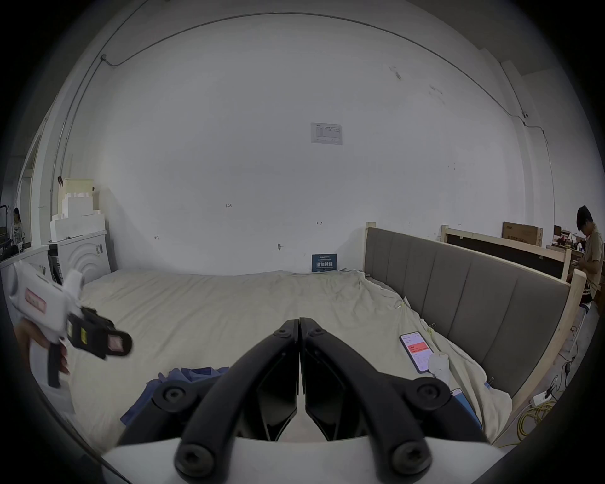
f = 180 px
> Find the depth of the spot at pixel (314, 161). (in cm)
112.4
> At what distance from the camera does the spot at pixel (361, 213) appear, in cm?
121.2
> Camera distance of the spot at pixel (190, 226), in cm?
111.2
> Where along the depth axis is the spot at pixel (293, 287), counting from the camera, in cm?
93.3
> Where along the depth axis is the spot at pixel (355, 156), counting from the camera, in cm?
114.1
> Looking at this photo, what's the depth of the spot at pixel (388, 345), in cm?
45.5
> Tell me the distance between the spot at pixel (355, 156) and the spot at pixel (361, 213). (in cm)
41.4
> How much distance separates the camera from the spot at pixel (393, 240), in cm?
80.3
